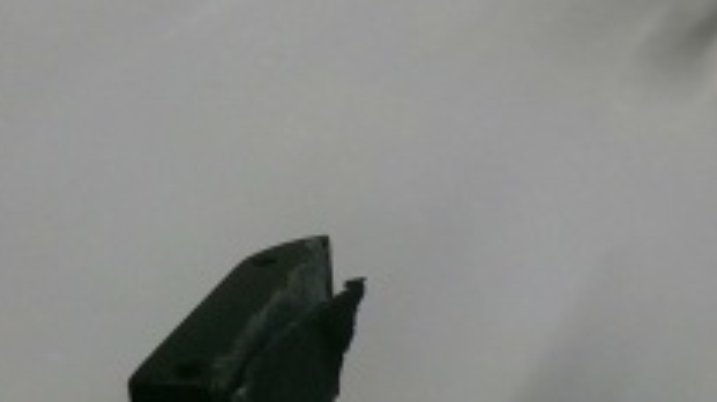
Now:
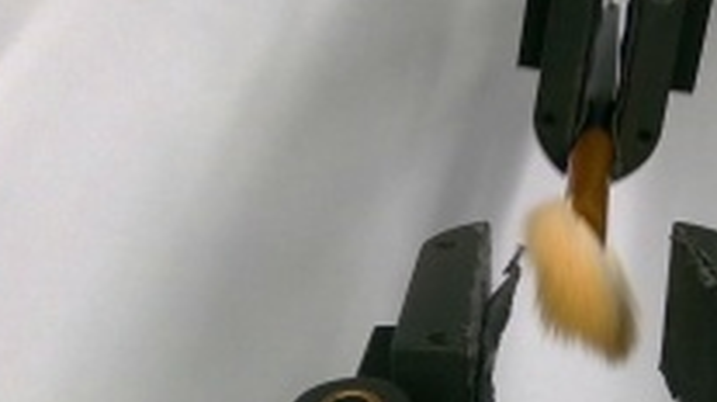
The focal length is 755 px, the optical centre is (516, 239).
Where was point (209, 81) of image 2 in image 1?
out of view
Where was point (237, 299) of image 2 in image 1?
[538, 78]
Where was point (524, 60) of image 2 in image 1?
moved
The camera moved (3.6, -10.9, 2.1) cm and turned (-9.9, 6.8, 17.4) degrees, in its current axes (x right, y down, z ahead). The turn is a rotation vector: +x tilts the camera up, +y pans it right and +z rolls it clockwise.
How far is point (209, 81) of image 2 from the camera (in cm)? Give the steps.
Same point in image 1: out of view, so can't triangulate
Estimated depth ~ 25.0 cm
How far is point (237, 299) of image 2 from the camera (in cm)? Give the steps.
Same point in image 1: (538, 78)
Lens distortion: small
Without the rotation = (538, 78) rotated by (9.9, -6.8, -17.4) degrees = (375, -50)
Disparity in y = -50 - 299 = -349 px
Pixels from centre = -50 - 239 = -289 px
Depth = (focal length * move down - pixels from centre * move ahead) / disparity = (755 * (-10.9) - (-289) * 2.1) / (-349) = (-8229.5 - (-606.9)) / (-349) = -7622.6 / (-349) = 21.8 cm
